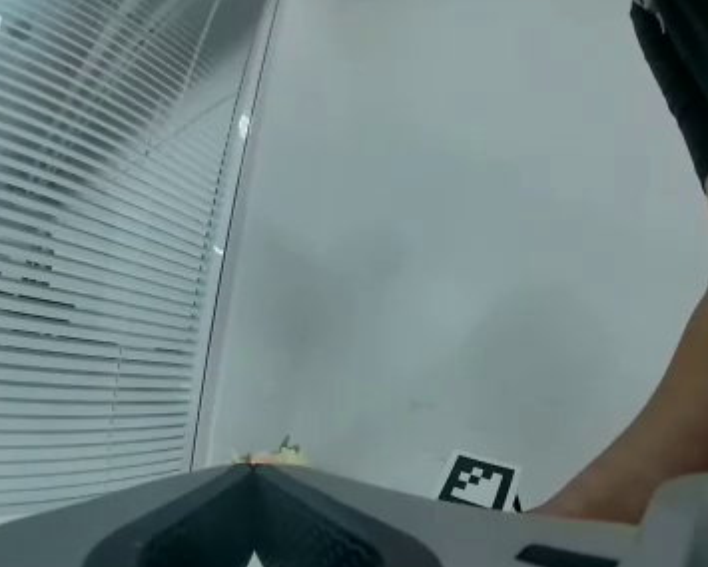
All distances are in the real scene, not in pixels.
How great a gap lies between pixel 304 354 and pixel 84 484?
1.587 ft

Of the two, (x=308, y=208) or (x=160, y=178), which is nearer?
(x=160, y=178)

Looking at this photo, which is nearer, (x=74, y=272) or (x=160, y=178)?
(x=74, y=272)

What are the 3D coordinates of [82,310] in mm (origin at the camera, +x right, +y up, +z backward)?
(-375, -30, -309)

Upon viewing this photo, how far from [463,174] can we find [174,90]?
24.02 inches

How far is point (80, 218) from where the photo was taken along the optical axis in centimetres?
31.2

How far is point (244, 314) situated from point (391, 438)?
0.390m

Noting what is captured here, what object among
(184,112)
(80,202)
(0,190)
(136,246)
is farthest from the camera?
(184,112)

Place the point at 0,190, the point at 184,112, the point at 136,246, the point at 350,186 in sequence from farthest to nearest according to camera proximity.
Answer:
the point at 350,186, the point at 184,112, the point at 136,246, the point at 0,190

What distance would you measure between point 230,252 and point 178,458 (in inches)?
16.09

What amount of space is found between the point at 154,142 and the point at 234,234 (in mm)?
228

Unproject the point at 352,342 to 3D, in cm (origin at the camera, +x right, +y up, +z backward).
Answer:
(-0.2, -12.2, -62.8)

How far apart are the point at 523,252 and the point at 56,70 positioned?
33.82 inches

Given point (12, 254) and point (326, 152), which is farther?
point (326, 152)

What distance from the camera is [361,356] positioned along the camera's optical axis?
61.9 cm

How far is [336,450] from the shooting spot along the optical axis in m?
0.583

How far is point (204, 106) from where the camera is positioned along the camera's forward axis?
20.56 inches

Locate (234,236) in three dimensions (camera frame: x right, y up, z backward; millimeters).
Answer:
(-230, 97, -558)

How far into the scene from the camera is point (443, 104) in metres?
0.717

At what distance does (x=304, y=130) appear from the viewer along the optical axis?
2.526 ft

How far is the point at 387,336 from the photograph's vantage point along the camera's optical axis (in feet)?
2.029

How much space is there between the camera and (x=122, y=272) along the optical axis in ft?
1.219

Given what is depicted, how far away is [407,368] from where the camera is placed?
0.598 metres
